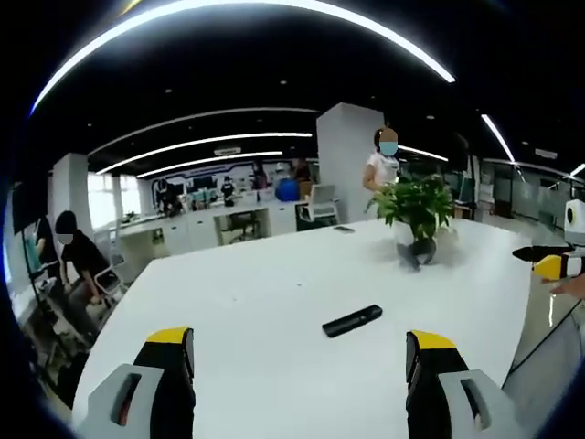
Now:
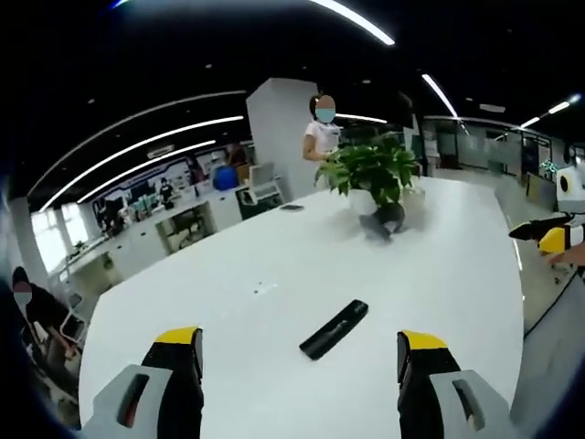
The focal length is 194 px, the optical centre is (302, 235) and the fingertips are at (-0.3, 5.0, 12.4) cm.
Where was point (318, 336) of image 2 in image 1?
[338, 321]
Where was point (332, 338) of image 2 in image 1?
[349, 326]
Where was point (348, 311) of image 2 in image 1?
[367, 311]
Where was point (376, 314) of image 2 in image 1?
[389, 319]
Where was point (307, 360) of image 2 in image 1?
[325, 337]
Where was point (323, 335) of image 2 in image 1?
[342, 322]
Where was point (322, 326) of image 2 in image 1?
[343, 316]
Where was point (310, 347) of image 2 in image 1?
[330, 329]
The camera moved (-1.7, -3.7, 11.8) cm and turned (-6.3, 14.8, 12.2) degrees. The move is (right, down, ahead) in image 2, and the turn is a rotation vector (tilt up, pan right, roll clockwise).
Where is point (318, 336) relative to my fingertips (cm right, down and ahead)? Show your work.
In image 1: (338, 321)
Lens distortion: small
With the camera's turn undone = (338, 321) rotated by (6.3, -14.8, -12.2) degrees = (301, 291)
Disparity in y = 291 - 336 = -45 px
Pixels from centre = 291 - 235 = 56 px
Depth = (focal length * move down - pixels from centre * move ahead) / disparity = (194 * (-3.7) - 56 * 11.8) / (-45) = (-717.8 - 660.8) / (-45) = -1378.6 / (-45) = 30.6 cm
Right of the camera ≈ 2.8 cm
Down from the camera ≈ 17.7 cm
From the fingertips = (right, down, depth) - fingertips = (2.8, 17.7, 30.6) - (-0.3, 5.0, 12.4) = (3.1, 12.7, 18.2) cm
Is that point where the fingertips would close? no
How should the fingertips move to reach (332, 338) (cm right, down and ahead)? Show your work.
In image 1: (349, 326)
Lens distortion: too large to triangulate
Estimated depth ≈ 29.4 cm
Right of the camera ≈ 5.1 cm
Down from the camera ≈ 17.7 cm
From the fingertips = (right, down, depth) - fingertips = (5.1, 17.7, 29.4) - (-0.3, 5.0, 12.4) = (5.4, 12.7, 17.0) cm
Is that point where the fingertips would close? no
